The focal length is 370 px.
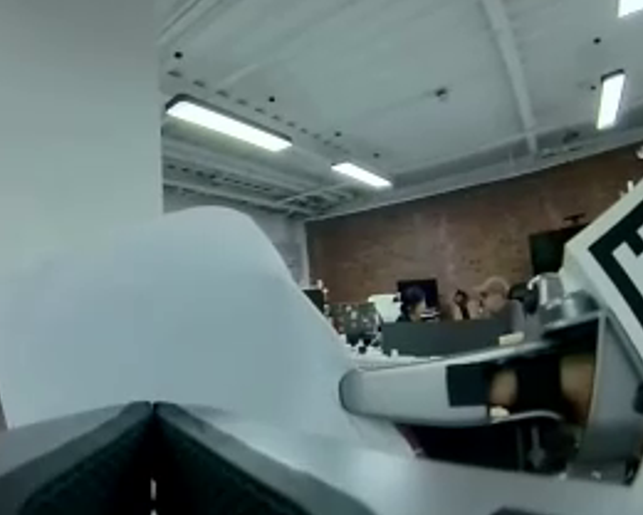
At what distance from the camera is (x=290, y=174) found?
15.528 ft

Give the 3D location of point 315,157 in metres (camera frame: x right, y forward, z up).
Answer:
(-0.032, 4.018, 1.051)

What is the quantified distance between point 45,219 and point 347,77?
261.6 cm

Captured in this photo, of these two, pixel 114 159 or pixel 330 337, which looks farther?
pixel 114 159

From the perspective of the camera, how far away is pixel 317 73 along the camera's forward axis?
278.7 centimetres

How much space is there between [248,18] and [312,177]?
119.14 inches

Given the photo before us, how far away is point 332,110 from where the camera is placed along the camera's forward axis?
3.428 meters

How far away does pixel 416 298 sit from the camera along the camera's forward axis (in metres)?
3.613

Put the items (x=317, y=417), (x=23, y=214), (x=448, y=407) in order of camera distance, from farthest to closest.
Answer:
(x=23, y=214)
(x=317, y=417)
(x=448, y=407)

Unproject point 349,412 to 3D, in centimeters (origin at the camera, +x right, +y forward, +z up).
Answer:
(1.8, 20.3, -8.1)

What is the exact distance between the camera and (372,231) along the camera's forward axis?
5.821m

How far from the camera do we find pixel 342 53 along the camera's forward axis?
2.591m

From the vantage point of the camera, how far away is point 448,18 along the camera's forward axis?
7.811ft

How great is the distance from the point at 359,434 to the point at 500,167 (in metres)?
5.740

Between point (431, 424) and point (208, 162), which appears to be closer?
point (431, 424)

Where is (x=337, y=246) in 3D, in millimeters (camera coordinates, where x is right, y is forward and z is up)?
(239, 5802, 162)

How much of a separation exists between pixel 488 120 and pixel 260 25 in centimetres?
291.3

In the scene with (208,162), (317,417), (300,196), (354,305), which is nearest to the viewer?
(317,417)

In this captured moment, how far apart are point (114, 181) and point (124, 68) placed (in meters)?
0.528

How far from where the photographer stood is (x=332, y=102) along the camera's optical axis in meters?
3.297

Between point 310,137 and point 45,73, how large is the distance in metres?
3.127

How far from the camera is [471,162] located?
5.244 meters

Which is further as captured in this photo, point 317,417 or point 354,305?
point 354,305
